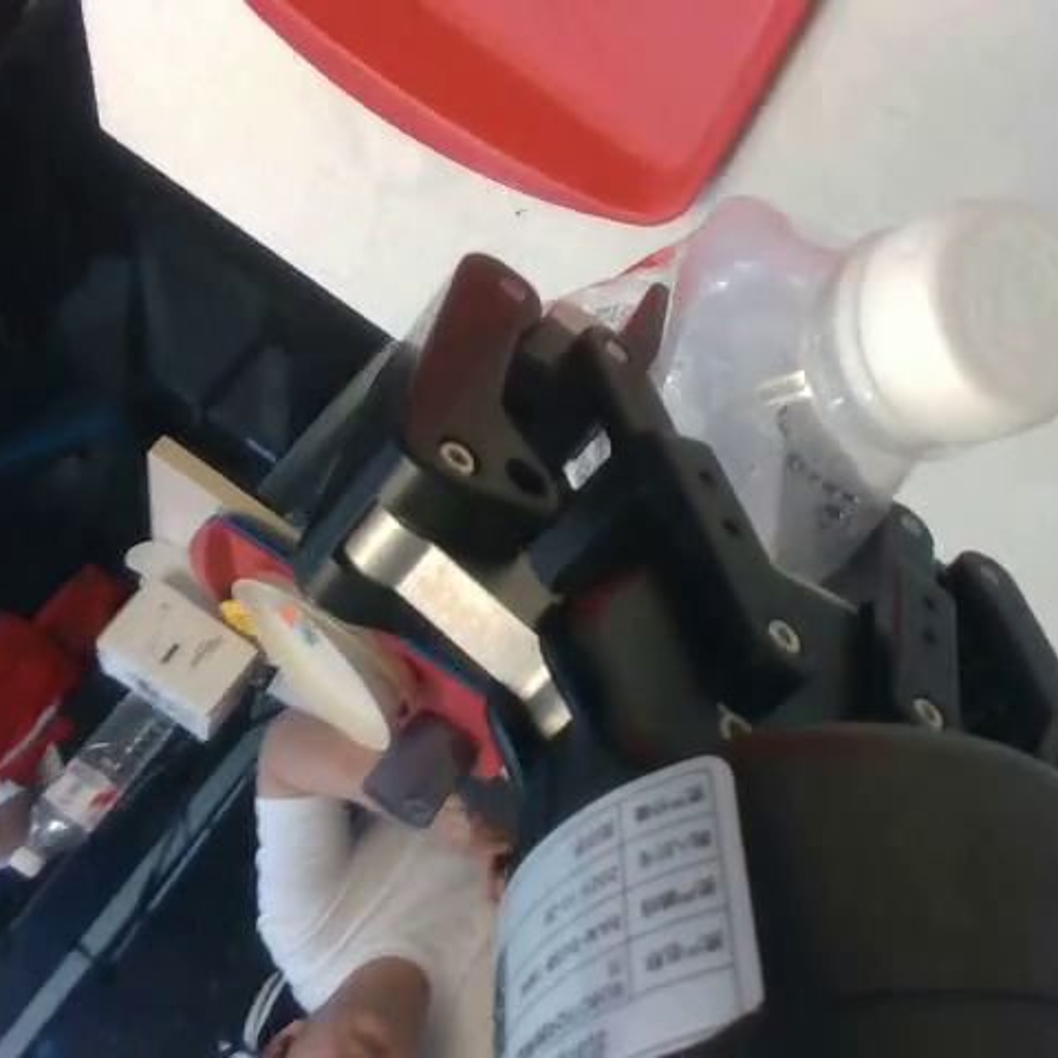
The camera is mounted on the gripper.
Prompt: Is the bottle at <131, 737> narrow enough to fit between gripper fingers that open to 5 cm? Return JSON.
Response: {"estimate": false}

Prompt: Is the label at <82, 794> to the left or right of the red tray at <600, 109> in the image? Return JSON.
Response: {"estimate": "left"}

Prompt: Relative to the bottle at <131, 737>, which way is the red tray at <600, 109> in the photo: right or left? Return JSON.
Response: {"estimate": "right"}

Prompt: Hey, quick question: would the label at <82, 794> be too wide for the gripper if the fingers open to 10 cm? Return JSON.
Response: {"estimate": false}

